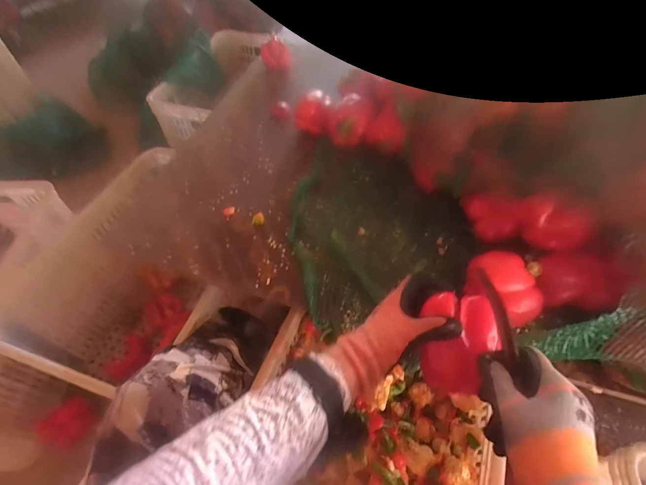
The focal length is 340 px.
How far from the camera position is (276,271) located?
53.9 centimetres

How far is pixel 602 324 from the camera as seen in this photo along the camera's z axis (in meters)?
0.381

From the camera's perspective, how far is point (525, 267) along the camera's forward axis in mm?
444

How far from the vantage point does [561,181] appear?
18.97 inches

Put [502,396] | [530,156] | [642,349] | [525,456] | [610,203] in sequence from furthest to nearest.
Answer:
[530,156]
[610,203]
[642,349]
[502,396]
[525,456]

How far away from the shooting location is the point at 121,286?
33.47 inches

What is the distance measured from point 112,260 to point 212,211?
40.0cm

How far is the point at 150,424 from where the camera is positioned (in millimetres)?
372

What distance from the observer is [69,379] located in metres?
0.503

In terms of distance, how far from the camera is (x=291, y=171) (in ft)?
2.251

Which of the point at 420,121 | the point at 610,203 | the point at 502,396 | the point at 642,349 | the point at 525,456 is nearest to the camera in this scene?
the point at 525,456

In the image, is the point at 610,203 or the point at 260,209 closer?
the point at 610,203

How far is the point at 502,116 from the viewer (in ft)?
1.769

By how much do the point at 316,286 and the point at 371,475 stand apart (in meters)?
0.265

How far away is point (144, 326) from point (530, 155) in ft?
2.979

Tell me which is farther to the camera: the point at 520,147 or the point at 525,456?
the point at 520,147

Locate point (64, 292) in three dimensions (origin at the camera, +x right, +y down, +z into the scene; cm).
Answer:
(-57.6, 11.1, 75.3)

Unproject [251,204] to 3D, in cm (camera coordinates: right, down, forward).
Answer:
(-13.1, -7.1, 62.4)

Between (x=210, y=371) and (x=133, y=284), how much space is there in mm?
546

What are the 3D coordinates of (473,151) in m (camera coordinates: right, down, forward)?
(0.252, -0.152, 0.566)

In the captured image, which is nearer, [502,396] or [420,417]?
[502,396]

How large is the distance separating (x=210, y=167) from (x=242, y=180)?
9.1cm

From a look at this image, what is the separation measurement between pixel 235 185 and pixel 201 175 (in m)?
0.088
